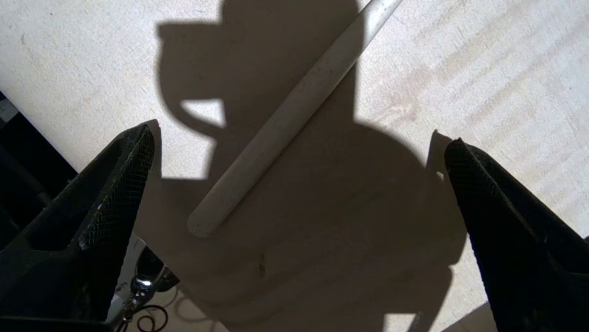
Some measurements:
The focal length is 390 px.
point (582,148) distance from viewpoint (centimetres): 13.3
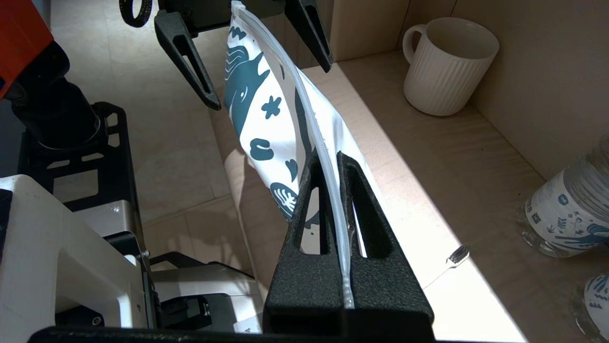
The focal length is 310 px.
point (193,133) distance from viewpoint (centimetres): 137.6
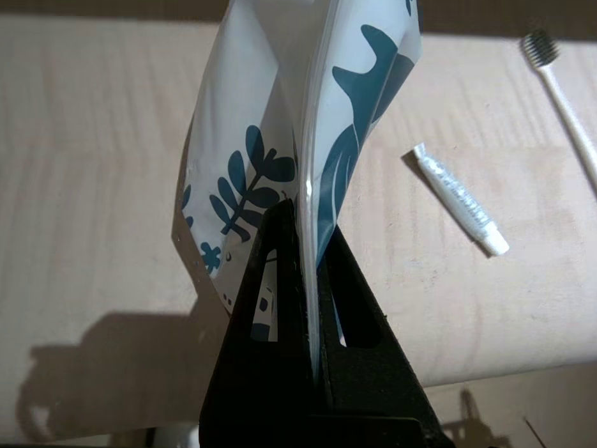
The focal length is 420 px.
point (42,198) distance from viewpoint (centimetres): 17.7
